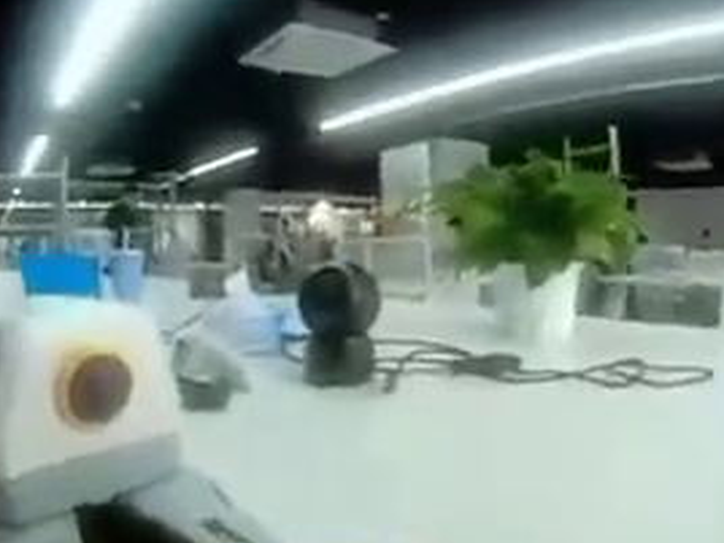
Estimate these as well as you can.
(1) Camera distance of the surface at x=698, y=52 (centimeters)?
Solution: 339.8
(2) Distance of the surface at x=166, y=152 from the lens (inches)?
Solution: 205.5
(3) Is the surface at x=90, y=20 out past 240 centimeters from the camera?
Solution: Yes
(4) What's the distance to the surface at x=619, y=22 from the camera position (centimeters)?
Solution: 337.8
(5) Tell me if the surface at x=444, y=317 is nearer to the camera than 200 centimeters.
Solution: Yes
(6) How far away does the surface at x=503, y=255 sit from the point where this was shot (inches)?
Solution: 35.7
